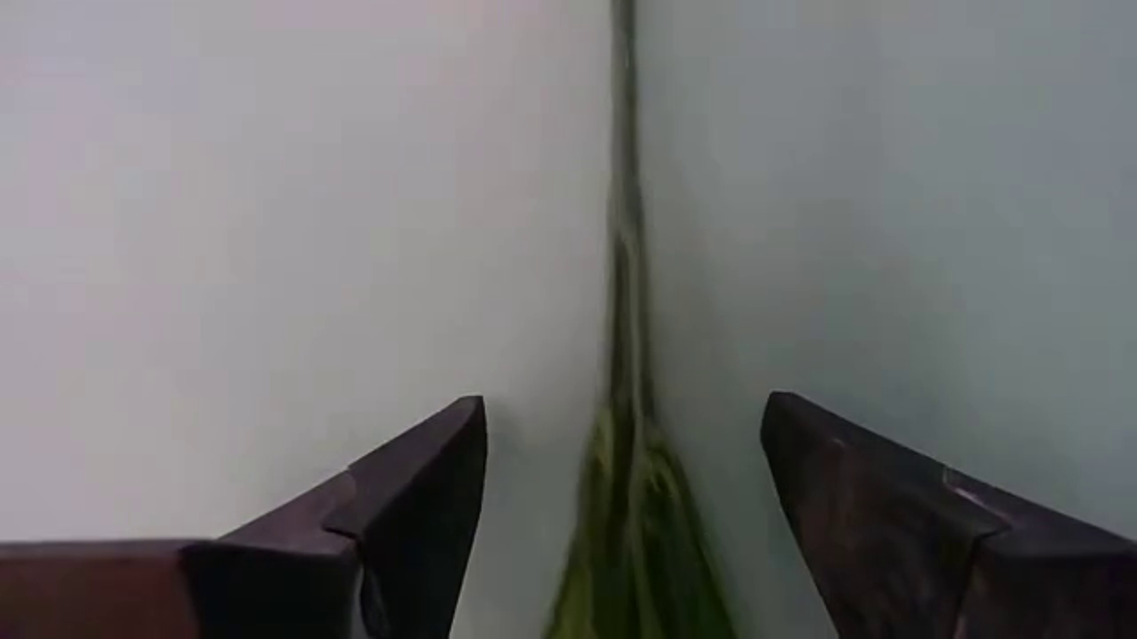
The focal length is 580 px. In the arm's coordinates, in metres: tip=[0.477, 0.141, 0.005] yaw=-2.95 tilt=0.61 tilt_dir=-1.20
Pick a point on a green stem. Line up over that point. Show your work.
Green stem: pixel (622, 357)
Going straight down, the gripper lands at: (627, 425)
Offset right in the picture ≈ 0.000 m
Offset up in the picture ≈ 0.013 m
Picture right, in the arm's axes = (cos(yaw), sin(yaw)) = (cos(-2.95), sin(-2.95)) = (-0.982, -0.190)
Picture up, in the arm's axes = (-sin(yaw), cos(yaw)) = (0.190, -0.982)
Move = offset right × picture right + offset up × picture up = 0.000 × (-0.982, -0.190) + 0.013 × (0.190, -0.982) = (0.002, -0.013) m
Target = tip + move = (0.477, 0.141) + (0.002, -0.013) = (0.479, 0.128) m
Length of the move = √(0.002² + (-0.013)²) = 0.013 m
Already lined up (within 0.02 m)? 0.013 < 0.02, so yes
